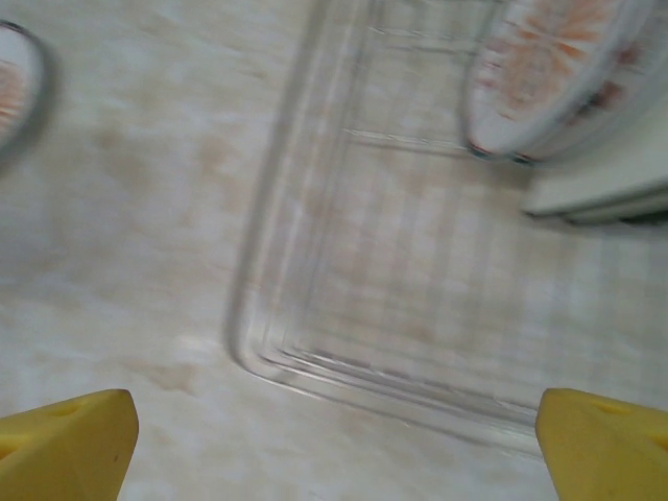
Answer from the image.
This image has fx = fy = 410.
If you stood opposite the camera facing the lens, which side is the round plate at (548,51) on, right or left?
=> left
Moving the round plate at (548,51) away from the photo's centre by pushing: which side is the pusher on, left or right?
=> left
